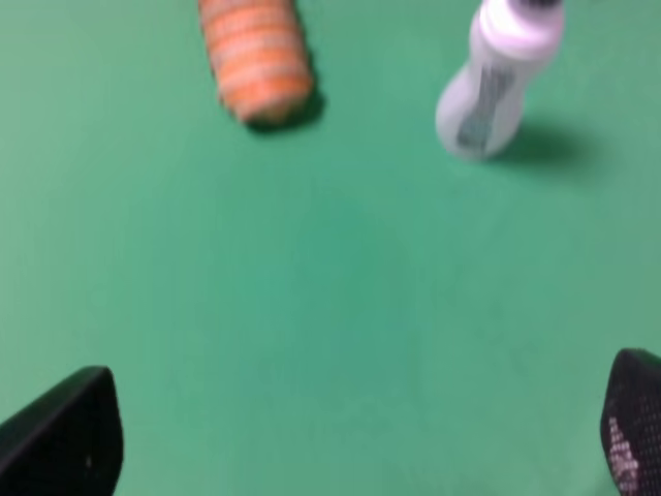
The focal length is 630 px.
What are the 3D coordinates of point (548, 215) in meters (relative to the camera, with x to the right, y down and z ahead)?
(0.142, -0.019, 0.408)

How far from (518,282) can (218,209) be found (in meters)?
0.195

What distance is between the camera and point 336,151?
421 millimetres

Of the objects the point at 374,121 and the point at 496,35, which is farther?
the point at 374,121

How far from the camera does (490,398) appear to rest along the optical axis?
0.368m

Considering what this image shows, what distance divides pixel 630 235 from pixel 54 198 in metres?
0.367

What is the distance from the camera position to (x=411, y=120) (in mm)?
430

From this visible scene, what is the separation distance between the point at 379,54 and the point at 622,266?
214mm

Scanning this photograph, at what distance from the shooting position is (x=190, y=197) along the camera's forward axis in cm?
40.5

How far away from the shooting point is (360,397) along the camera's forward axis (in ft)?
1.198

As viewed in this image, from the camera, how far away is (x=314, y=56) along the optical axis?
0.442 m

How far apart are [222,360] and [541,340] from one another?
191 millimetres

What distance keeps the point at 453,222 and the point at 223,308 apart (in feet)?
0.510

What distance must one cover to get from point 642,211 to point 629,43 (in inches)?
5.23

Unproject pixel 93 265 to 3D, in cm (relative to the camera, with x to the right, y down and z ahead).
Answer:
(-14.4, 1.2, 38.7)

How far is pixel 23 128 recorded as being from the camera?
1.373ft

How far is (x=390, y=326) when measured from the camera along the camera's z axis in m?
0.379

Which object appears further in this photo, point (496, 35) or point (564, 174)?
point (564, 174)

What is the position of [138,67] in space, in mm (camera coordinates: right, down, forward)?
(-132, -123, 439)

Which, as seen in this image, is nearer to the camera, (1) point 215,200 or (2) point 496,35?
(2) point 496,35

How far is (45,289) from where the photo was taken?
381 millimetres
